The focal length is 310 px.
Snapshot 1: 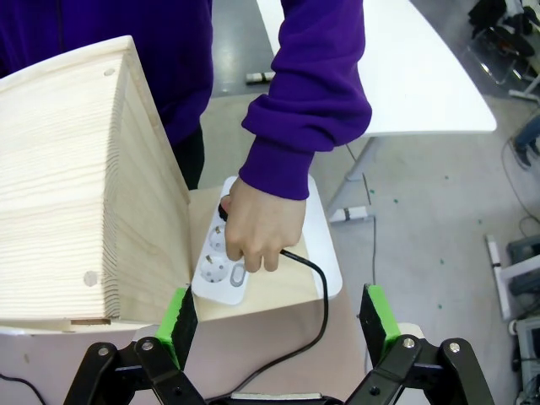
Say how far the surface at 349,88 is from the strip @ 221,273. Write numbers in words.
twenty-six centimetres
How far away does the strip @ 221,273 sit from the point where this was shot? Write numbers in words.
thirty-seven centimetres
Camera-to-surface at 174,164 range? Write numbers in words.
thirty-six centimetres
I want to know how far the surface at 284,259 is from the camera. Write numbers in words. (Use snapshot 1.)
forty-three centimetres
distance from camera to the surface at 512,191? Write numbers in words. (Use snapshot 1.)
one hundred sixty-two centimetres
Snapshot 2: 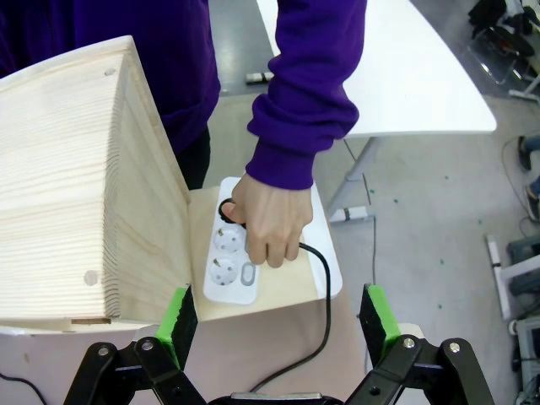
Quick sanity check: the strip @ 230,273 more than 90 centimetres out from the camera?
no
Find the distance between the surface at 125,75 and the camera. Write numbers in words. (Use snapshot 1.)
nineteen centimetres
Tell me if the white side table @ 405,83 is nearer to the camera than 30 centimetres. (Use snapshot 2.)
no
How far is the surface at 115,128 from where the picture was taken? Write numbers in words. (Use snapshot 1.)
seventeen centimetres
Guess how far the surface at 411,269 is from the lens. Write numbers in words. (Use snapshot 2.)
one hundred thirty-eight centimetres
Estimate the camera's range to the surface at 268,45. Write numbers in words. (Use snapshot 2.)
one hundred eighty-nine centimetres
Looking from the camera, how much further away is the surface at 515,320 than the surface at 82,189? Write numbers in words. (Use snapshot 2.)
one hundred ten centimetres
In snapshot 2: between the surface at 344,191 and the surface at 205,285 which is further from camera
the surface at 344,191
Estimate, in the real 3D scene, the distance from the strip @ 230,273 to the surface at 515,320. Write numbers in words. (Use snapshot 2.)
one hundred seventy-six centimetres
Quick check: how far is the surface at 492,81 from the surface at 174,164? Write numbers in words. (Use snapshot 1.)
two hundred eighty-eight centimetres
